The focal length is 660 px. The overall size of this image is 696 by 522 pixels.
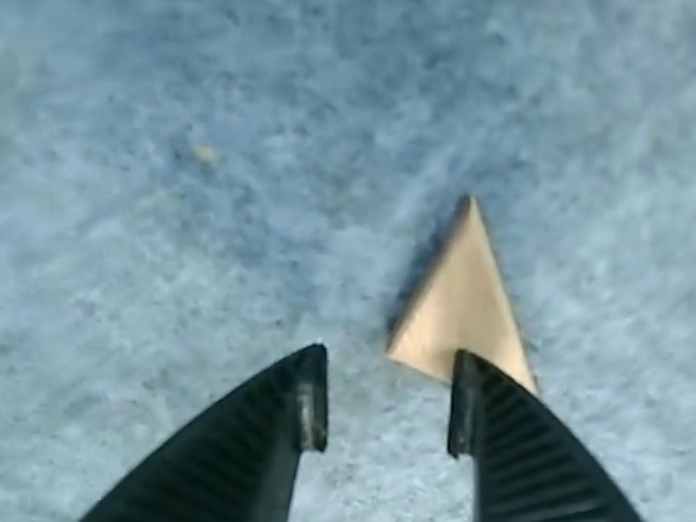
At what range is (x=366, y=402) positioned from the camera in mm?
135

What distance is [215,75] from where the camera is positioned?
0.11 meters

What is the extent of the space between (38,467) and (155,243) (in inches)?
2.84

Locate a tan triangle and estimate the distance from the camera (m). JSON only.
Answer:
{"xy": [464, 294], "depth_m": 0.118}

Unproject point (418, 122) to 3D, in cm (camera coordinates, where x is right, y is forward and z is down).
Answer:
(1.1, 10.5, -2.2)

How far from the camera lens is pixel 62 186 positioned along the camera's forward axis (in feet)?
0.40

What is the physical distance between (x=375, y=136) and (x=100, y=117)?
1.83 inches

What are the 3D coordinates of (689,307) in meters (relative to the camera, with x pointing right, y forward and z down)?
(0.060, 0.113, 0.008)

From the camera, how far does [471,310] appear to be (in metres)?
0.12

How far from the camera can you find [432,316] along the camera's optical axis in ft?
0.40

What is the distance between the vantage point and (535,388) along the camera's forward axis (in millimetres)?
127

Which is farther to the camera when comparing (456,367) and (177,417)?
(177,417)

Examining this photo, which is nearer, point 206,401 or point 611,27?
point 611,27

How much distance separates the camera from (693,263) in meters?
0.11

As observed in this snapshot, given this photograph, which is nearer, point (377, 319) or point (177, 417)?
point (377, 319)

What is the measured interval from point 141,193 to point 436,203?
0.05 metres

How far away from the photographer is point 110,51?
106 millimetres
